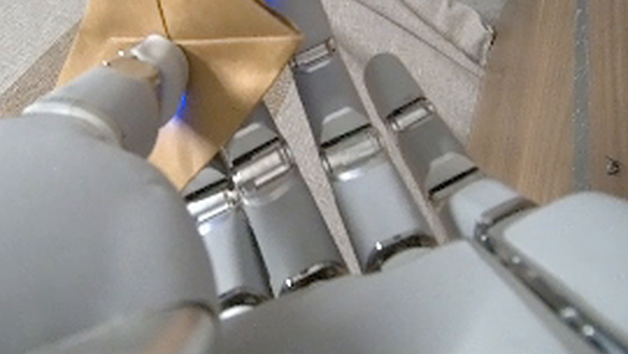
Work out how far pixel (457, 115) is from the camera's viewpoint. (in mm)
Approximately 844 mm.
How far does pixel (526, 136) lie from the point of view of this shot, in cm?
It's about 54.6 cm away.
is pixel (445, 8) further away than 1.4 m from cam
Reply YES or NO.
NO
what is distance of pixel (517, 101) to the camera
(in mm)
633 mm or so.
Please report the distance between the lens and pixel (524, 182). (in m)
That's 0.497 m.
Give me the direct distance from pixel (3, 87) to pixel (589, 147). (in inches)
24.6 in or so.
